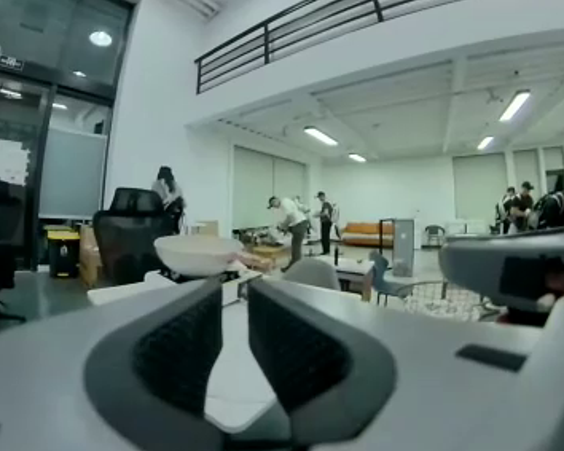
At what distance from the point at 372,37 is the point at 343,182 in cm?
513.3

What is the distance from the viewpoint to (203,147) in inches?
146.86

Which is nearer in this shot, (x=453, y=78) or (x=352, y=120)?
(x=453, y=78)

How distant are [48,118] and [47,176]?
2.470 ft

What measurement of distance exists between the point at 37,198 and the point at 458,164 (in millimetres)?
8312

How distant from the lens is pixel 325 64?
2.09m

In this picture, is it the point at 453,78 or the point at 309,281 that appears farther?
the point at 453,78

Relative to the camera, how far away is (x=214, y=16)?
318.6cm

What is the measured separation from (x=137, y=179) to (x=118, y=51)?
2.12 metres

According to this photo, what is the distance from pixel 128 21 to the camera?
242.9cm

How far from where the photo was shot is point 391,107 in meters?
3.21

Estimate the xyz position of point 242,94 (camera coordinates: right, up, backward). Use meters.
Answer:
(-0.458, 1.634, -2.688)

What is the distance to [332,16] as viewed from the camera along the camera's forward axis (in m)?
2.12

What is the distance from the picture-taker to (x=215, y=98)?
294.5 cm

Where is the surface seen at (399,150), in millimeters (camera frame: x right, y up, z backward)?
(2975, 1723, -5671)

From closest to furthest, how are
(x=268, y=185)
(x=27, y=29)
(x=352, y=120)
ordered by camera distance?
(x=27, y=29)
(x=352, y=120)
(x=268, y=185)

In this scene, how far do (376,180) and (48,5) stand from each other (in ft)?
25.71

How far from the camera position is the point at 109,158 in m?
2.62

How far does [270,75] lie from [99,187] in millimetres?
2756

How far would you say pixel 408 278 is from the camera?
13.495ft

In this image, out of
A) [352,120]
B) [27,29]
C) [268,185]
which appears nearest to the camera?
[27,29]

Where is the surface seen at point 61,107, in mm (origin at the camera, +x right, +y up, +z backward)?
(-2859, 1388, -2048)

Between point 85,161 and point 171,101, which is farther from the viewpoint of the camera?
point 171,101
